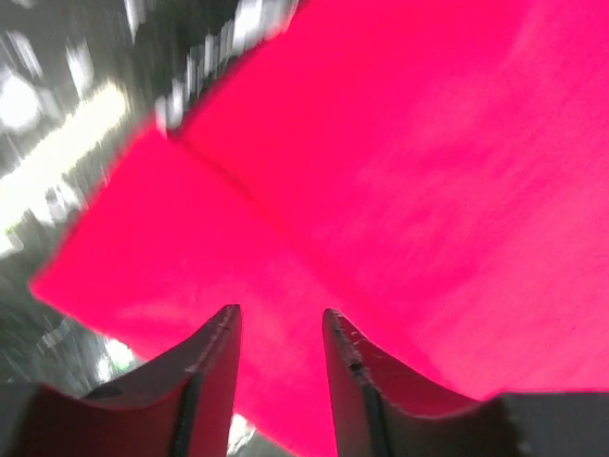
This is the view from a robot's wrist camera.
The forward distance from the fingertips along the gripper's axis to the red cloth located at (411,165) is 107 mm.
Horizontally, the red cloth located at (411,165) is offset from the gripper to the right.
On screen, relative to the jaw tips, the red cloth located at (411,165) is higher.
